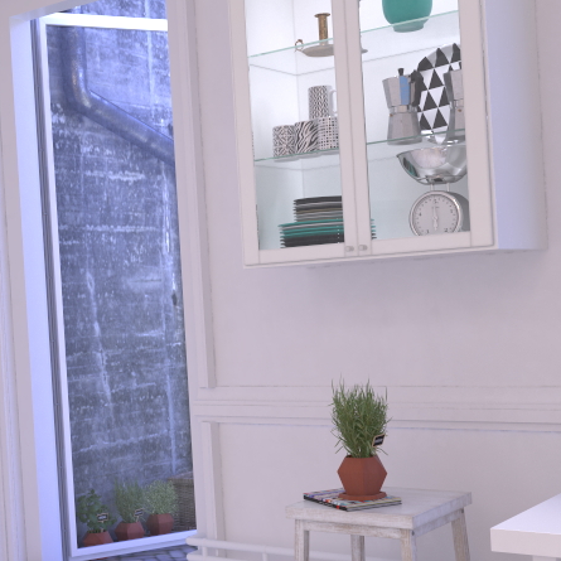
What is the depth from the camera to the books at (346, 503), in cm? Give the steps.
Opposite edges: (304, 499), (401, 500)
Real size across the view ≈ 28.2 cm
Size in pixels = √((401 - 304)² + (500 - 499)²) = 97 px
Focal length ≈ 1120 px
Depth = focal length × real size / size in pixels = 1120 × 28.2 / 97 = 325.6 cm
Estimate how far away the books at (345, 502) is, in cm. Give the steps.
Opposite edges: (303, 496), (399, 504)
Real size across the view ≈ 28.0 cm
Size in pixels = √((399 - 303)² + (504 - 496)²) = 96 px
Depth = focal length × real size / size in pixels = 1120 × 28.0 / 96 = 326.7 cm
